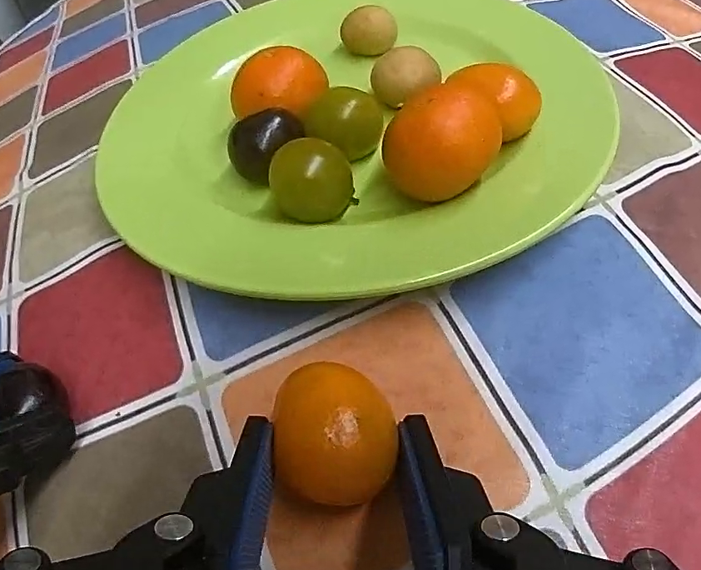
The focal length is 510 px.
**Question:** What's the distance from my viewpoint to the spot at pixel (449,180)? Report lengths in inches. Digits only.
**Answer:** 5.9

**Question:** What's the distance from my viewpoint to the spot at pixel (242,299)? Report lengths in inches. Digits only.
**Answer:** 6.4

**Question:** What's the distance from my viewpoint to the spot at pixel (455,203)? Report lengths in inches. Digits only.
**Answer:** 6.3

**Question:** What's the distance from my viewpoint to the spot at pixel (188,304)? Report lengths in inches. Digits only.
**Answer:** 6.5

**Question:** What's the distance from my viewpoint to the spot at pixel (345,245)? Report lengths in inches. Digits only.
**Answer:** 6.0

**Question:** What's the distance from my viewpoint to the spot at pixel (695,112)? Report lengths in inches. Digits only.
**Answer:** 7.7

